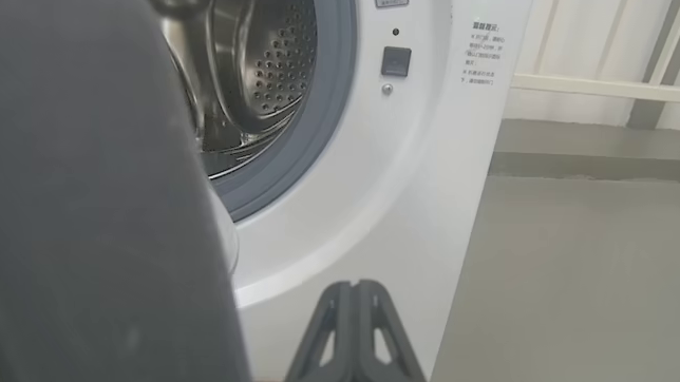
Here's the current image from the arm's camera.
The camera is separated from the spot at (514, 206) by 114.1 cm.
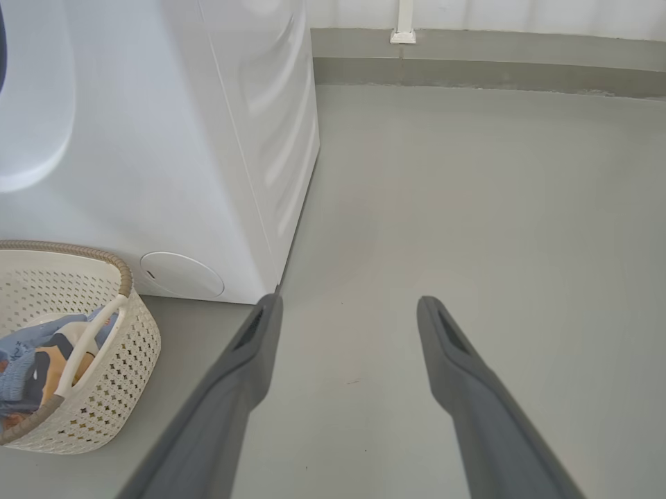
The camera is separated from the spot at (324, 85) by 92.1 cm.
